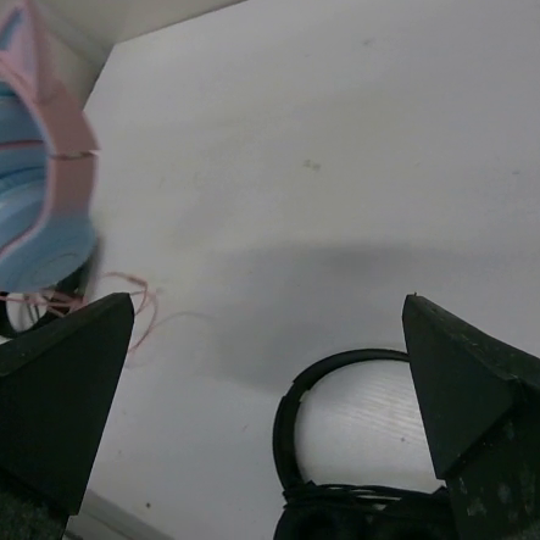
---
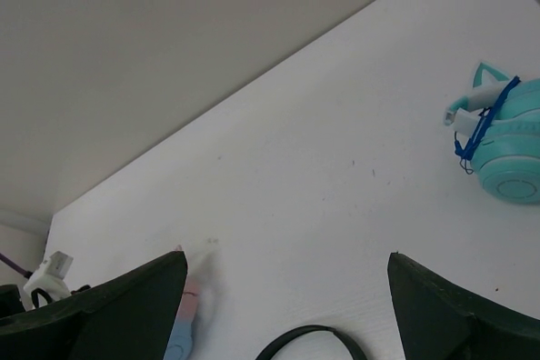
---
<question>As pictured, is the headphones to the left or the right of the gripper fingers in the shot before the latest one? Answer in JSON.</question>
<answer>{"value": "left"}</answer>
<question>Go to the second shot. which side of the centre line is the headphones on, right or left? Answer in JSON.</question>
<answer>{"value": "right"}</answer>
